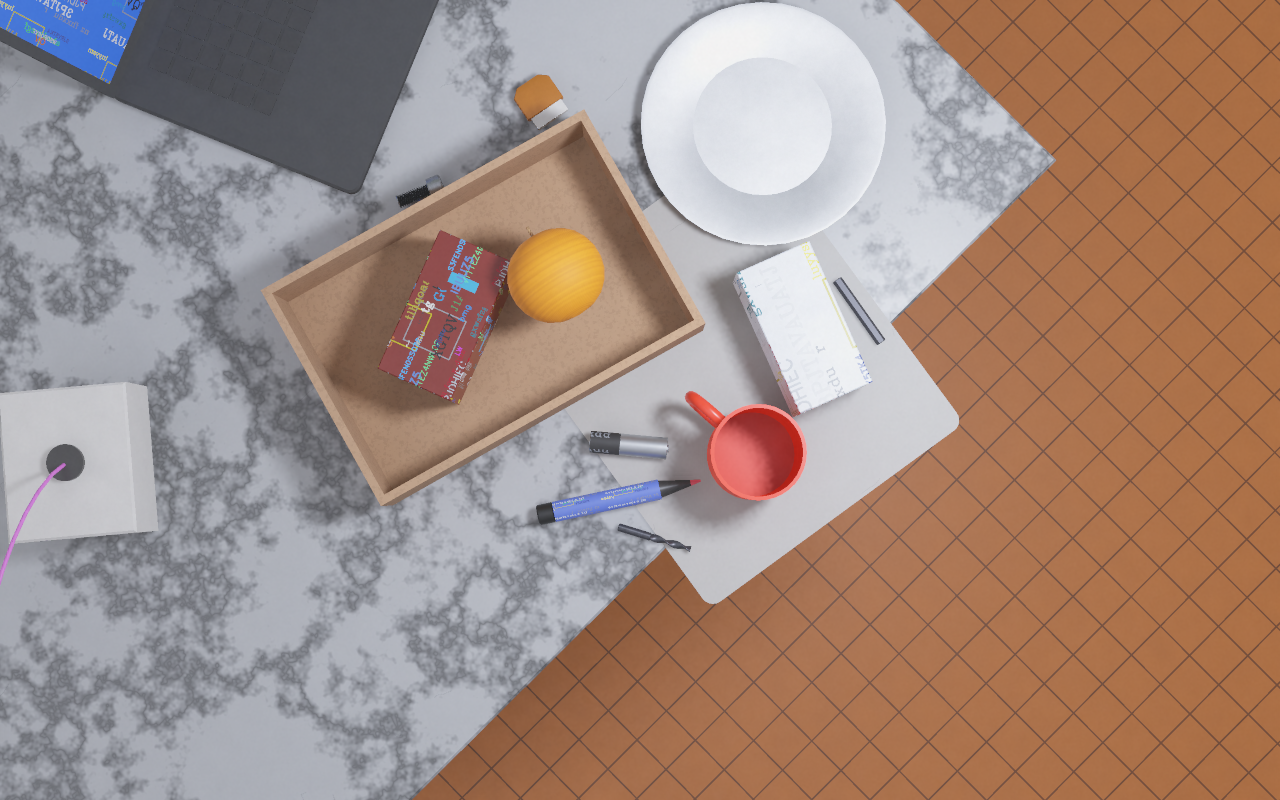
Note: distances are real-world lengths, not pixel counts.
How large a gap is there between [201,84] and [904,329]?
1.203 m

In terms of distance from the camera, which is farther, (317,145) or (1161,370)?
(1161,370)

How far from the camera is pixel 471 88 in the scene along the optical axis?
1.673m

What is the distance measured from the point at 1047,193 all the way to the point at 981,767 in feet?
2.506

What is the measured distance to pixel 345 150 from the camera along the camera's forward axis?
1.658 m

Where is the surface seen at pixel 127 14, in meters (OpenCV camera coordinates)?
(-0.429, -0.323, 1.646)

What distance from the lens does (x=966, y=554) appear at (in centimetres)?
259.3

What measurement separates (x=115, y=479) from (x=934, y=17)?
4.737 feet

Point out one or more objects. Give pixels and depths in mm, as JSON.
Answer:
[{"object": "bolt", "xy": [421, 191], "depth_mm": 1655}]

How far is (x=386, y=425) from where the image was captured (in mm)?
1655

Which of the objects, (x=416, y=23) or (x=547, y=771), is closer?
(x=416, y=23)

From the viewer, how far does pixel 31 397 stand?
1587mm

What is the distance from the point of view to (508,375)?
65.22 inches

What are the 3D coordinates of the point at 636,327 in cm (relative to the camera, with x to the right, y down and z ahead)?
(-0.3, -6.1, 165.8)

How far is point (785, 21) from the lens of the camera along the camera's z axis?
1.660m

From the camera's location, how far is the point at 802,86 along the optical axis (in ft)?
5.468

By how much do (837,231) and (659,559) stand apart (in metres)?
1.002
